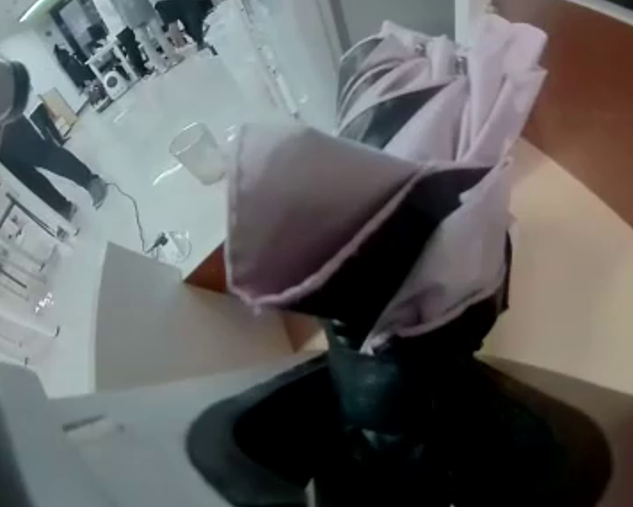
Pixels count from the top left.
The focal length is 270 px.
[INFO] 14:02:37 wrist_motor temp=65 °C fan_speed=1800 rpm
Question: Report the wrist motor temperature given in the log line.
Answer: 65 °C

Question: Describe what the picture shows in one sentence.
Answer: A loosely folded pale pink and black umbrella is held upright by a dark gripper beside light-coloured panels, with a white-floored room and people in the background.

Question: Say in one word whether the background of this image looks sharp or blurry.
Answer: Blurry

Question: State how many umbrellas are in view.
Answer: There is one umbrella.

Question: How far back from the lens is the umbrella at (399, 178)? In cm, please.
Answer: Roughly 5.6 centimetres

